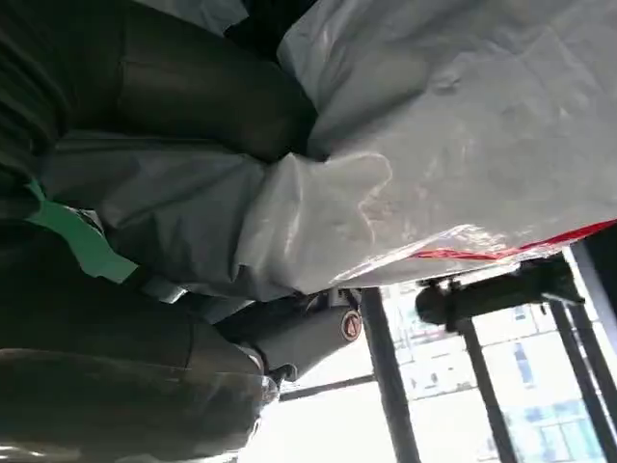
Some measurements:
Operator: what depth is point (479, 428) at
Report lengths in cm. Round it.
Robot: 261 cm from the camera.
Operator: is point (486, 382) further away than 400 cm from cam
Reply YES or NO.
Robot: NO
Operator: the camera and point (499, 342) less than 600 cm apart? Reply YES or NO.
Robot: YES
Operator: How long would a straight line from point (486, 382) to point (579, 317) be, in cm? Round it.
Robot: Looks like 71 cm.
Operator: Let me know the depth of point (487, 399). Report lengths in cm. Round it.
Robot: Depth: 263 cm.
